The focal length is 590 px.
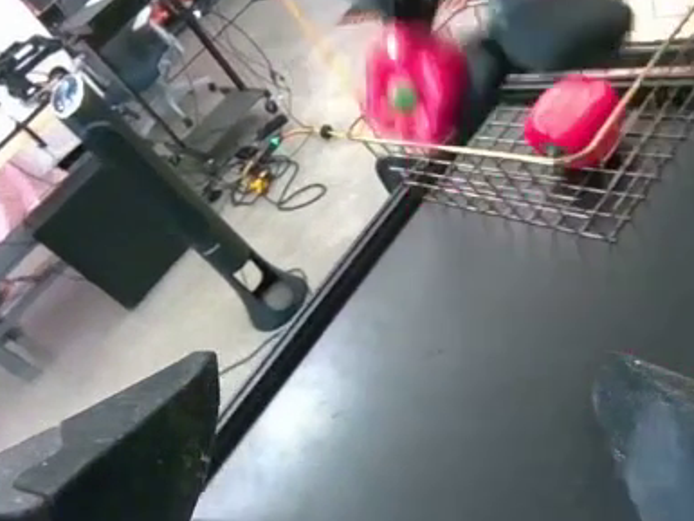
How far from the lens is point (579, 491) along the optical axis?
37.7cm

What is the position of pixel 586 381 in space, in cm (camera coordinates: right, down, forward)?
(17.7, 8.9, 42.5)

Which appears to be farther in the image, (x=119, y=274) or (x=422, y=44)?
(x=119, y=274)

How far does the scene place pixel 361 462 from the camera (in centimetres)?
48.4

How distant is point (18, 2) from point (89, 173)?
4.283 feet

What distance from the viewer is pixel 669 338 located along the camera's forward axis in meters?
0.413

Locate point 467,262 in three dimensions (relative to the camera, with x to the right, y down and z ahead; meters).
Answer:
(0.119, 0.002, 0.575)

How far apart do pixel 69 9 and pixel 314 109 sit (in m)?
1.475

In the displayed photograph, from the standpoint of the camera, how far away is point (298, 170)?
285.1 centimetres

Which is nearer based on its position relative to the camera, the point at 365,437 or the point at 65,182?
the point at 365,437

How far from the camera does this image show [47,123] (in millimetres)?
2710

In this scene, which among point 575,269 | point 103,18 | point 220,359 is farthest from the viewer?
point 103,18

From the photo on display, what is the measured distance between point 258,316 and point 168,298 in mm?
782

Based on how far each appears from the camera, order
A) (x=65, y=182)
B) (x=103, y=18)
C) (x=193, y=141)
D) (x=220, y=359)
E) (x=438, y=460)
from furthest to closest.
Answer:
(x=193, y=141)
(x=103, y=18)
(x=65, y=182)
(x=220, y=359)
(x=438, y=460)

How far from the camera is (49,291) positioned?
344.4cm

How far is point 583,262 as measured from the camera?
1.636 ft

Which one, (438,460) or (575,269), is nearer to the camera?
(438,460)

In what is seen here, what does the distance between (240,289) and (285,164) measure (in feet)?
3.545

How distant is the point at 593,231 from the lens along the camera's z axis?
0.515 metres

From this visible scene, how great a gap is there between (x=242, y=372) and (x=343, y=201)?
827mm

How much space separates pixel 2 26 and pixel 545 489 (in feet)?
11.893

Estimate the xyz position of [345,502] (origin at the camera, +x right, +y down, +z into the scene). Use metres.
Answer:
(-0.001, 0.196, 0.467)

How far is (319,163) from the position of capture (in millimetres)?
2779
